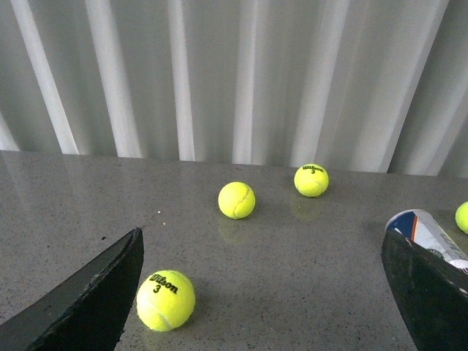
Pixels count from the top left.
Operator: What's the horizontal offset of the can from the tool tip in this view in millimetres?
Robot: right: 243 millimeters
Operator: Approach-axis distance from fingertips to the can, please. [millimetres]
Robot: approximately 235 millimeters
